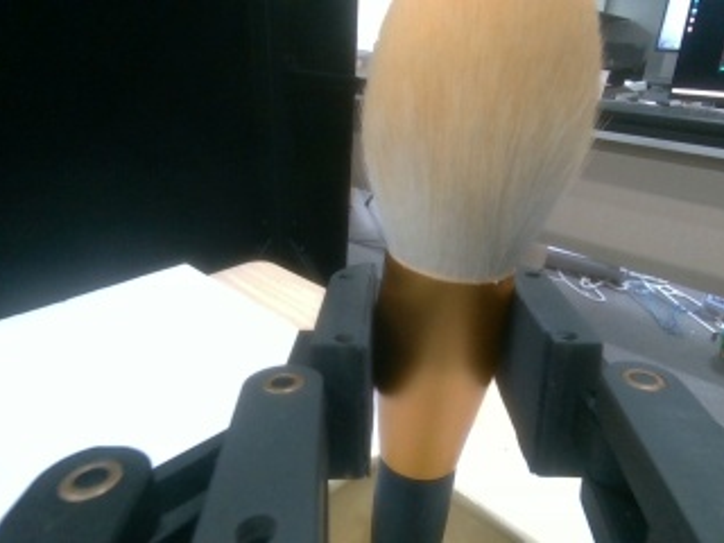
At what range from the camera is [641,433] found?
5.9 centimetres

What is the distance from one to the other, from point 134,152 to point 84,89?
0.170 metres

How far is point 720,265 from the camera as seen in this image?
3.814 feet

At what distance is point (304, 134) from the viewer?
132.5cm

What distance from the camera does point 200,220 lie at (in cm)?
140.8

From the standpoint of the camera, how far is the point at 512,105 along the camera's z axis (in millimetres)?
65

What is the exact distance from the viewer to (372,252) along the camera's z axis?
225.8 centimetres

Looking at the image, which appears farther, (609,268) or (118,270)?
(609,268)

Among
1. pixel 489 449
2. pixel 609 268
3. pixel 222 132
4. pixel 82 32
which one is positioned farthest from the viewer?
pixel 609 268

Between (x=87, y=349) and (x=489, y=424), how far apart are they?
1.039 feet

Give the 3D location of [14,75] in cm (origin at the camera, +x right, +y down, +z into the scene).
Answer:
(-69.0, -39.0, 101.4)

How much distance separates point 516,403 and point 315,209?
4.361 feet

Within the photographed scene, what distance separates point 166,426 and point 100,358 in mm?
105

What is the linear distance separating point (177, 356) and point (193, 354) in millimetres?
12

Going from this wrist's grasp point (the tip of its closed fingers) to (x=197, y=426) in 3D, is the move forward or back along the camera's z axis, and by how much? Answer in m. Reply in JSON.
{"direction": "forward", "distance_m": 0.216}

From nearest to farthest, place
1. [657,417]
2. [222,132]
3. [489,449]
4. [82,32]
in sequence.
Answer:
[657,417] < [489,449] < [82,32] < [222,132]

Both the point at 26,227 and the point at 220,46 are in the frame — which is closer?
the point at 26,227

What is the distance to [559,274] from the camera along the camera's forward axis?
1.967 metres

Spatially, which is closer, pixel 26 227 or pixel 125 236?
pixel 26 227

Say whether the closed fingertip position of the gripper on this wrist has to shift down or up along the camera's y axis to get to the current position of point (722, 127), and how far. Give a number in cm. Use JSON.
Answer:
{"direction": "up", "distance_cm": 22.8}

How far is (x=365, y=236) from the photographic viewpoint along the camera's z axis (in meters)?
2.417

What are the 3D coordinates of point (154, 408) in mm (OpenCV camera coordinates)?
(-140, 93, 341)

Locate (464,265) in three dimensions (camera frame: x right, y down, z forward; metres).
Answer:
(0.015, -0.001, 0.070)

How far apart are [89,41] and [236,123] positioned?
0.390m

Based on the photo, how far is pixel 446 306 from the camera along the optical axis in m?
0.073

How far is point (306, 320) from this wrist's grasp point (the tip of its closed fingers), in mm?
375

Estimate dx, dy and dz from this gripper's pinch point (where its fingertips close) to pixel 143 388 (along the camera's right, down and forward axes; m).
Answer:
(-0.172, 0.075, 0.249)
